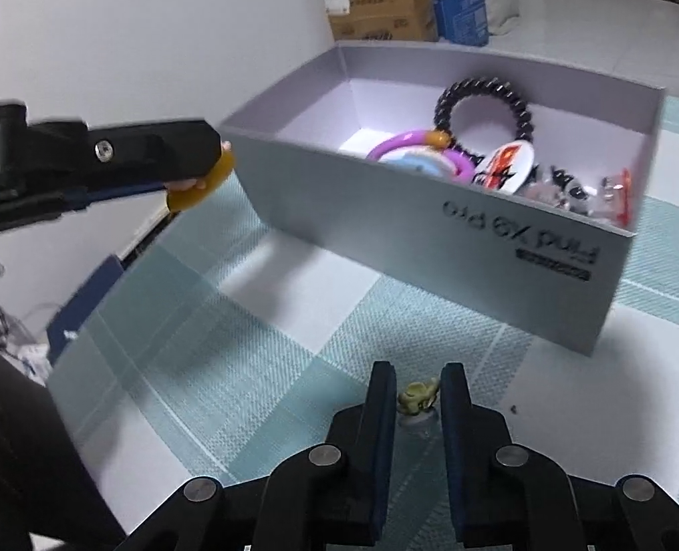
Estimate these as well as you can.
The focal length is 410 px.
I need to know if point x=100, y=121 is closer than 15 inches to the camera. Answer: no
Is point x=414, y=210 nearer the camera than point x=498, y=84, or is it the reverse? Tell me briefly. Answer: Going with point x=414, y=210.
Which is at a greater distance from the camera, point x=291, y=12 or point x=481, y=359? Tell me briefly. Answer: Point x=291, y=12 is deeper.
Give me the depth of point x=635, y=137. Tell me briefly. Answer: About 5.4 inches.
